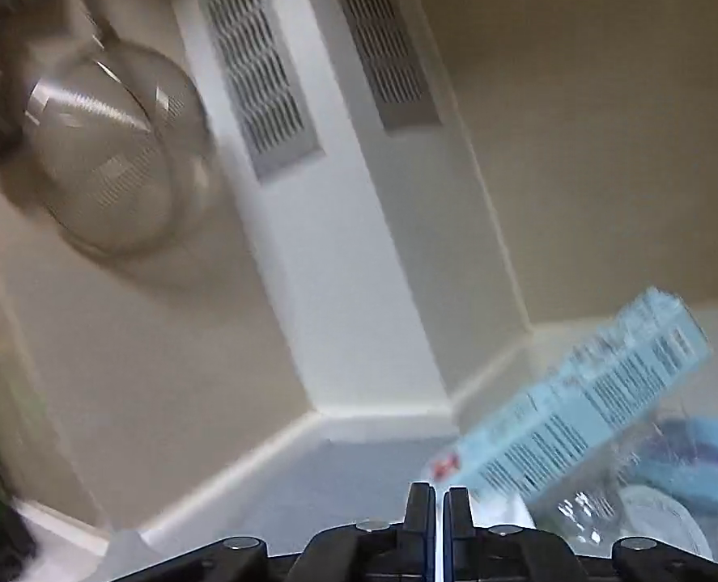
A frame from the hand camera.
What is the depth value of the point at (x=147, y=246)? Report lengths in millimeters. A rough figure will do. 458 millimeters.
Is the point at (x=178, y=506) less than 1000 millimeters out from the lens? Yes.
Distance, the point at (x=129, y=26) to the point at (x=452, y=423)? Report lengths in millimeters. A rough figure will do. 428 millimeters.
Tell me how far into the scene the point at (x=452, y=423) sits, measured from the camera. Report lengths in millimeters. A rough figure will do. 445 millimeters.
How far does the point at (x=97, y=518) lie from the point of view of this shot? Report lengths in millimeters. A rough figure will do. 402 millimeters.
